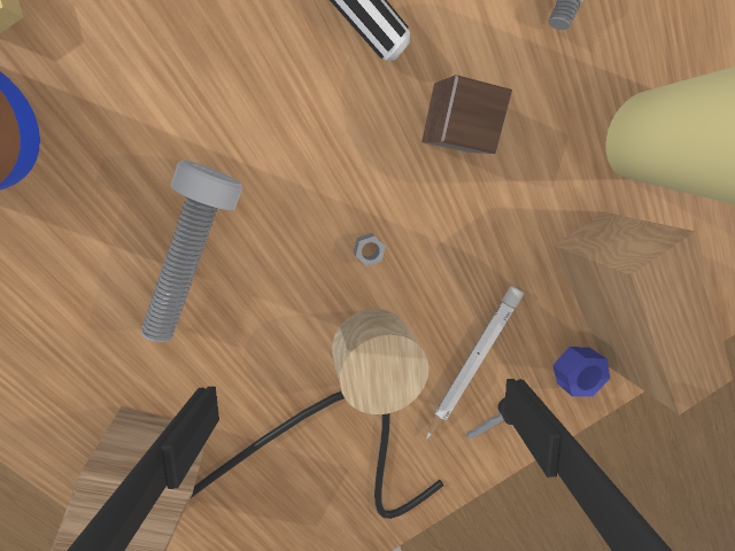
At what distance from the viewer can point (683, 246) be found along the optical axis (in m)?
0.201

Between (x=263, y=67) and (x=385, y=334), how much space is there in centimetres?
15.0

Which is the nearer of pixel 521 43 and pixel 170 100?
pixel 170 100

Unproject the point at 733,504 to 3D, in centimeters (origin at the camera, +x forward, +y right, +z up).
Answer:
(180.5, 171.4, -107.4)

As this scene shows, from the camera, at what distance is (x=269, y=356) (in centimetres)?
24.1

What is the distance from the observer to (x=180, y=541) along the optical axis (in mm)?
272

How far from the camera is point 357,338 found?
0.217 metres

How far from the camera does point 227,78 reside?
0.189 metres

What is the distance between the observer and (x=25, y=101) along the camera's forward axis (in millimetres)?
174

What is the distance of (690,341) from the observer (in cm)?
22.5

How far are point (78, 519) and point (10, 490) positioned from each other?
1281mm

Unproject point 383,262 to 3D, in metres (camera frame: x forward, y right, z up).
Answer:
(0.236, 0.009, 0.008)

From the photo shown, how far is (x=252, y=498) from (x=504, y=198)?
26.8 cm

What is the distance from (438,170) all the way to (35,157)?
203mm

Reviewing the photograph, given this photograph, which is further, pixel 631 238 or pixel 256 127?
pixel 631 238

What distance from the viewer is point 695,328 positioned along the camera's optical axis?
0.728 ft

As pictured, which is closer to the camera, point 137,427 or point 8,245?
point 8,245
